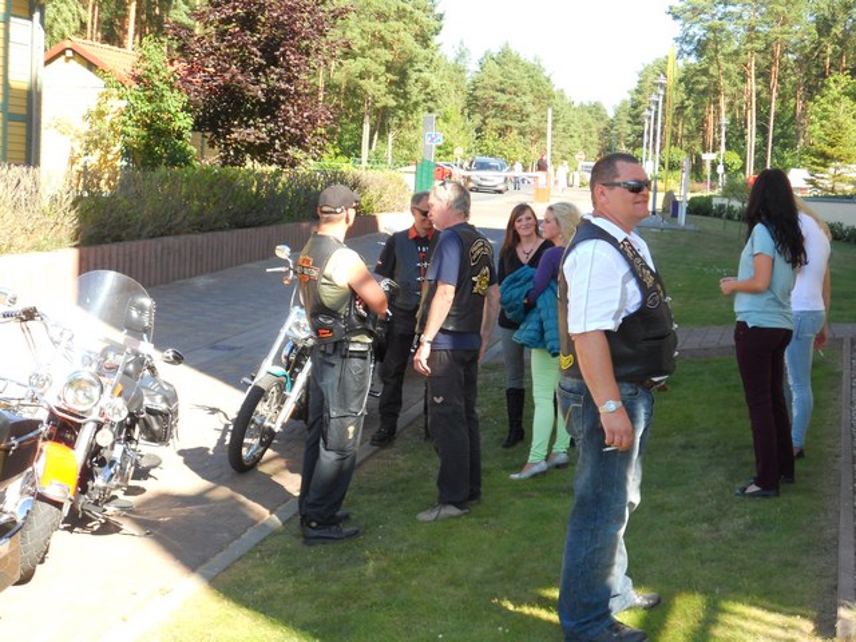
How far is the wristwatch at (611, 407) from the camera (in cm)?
495.0
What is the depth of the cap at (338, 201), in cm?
680.0
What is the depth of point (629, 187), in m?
5.146
